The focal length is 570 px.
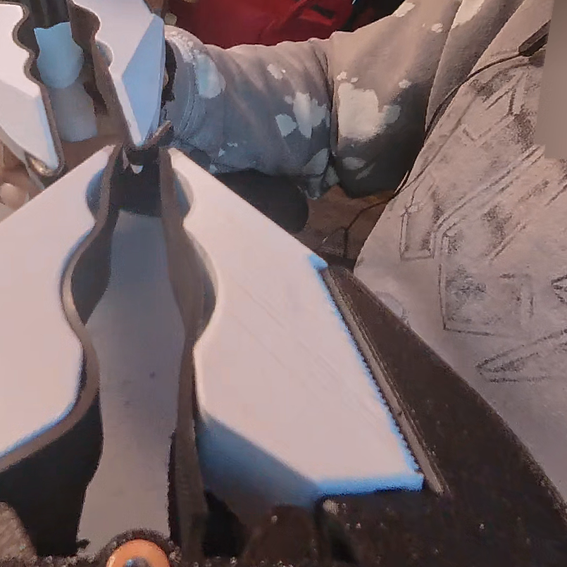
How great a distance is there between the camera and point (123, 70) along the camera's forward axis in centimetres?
15.3

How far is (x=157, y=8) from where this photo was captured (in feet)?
0.591

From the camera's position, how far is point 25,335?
77 mm

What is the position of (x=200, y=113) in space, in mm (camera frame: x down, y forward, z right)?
(-113, 358, -57)

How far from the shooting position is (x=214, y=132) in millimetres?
373

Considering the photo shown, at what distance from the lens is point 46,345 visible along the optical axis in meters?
0.077

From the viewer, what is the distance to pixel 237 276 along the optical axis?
9.5 centimetres

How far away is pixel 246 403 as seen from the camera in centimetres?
7.6

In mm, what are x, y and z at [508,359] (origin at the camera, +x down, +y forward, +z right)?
(27, 262, 83)

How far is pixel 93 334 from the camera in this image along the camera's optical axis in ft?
0.827

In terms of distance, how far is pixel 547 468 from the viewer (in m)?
0.243

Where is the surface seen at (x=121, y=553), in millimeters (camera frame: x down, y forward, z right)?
(25, 54, -16)
